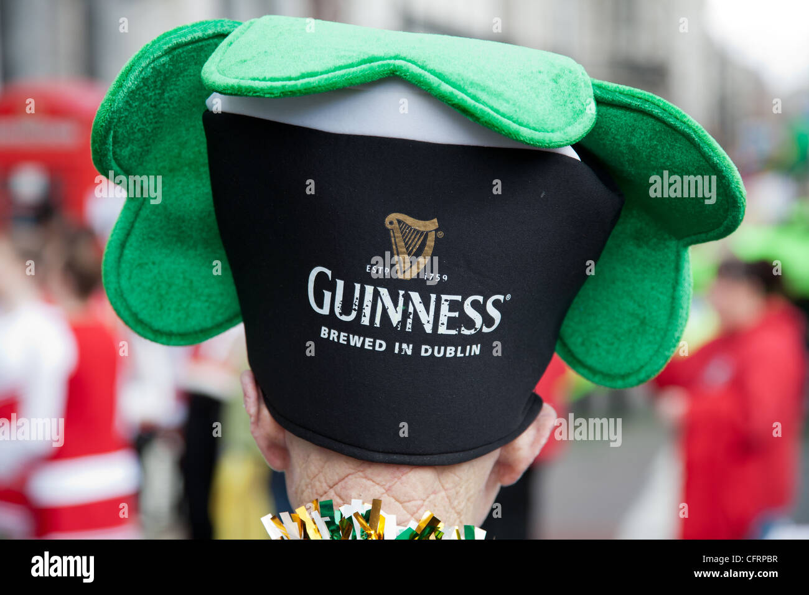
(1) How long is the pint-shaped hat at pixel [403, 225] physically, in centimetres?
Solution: 36.5 centimetres or so.
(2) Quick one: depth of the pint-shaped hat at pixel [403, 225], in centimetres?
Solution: I'd say 74.7 centimetres.
